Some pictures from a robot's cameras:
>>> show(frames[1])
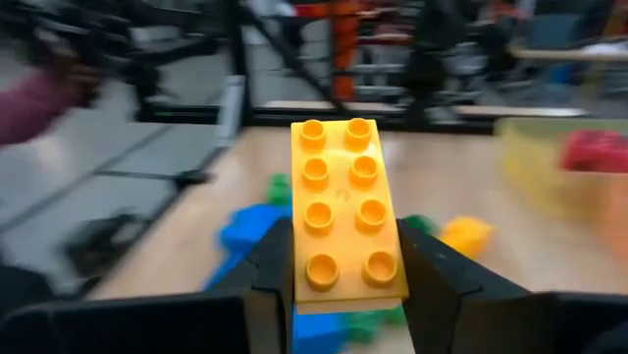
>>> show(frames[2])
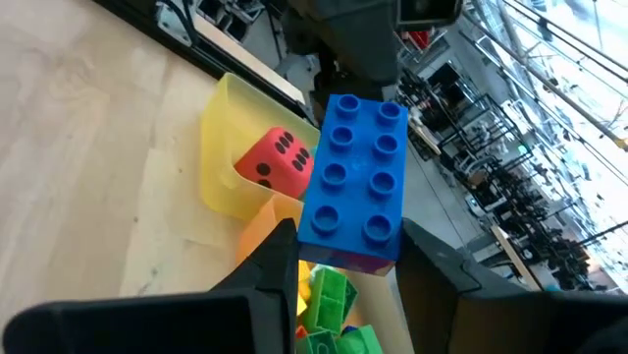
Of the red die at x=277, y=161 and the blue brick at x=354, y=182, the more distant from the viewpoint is the red die.
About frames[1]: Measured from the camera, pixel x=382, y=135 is 25.0in away.
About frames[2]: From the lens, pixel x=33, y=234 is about 8.4in away.
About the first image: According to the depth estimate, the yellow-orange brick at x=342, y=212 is 4.0in from the camera.
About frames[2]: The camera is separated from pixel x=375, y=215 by 3.9in.
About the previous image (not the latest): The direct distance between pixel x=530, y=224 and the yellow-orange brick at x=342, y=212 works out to 15.1in.
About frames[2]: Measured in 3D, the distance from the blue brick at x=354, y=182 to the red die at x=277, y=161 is 10.0in.
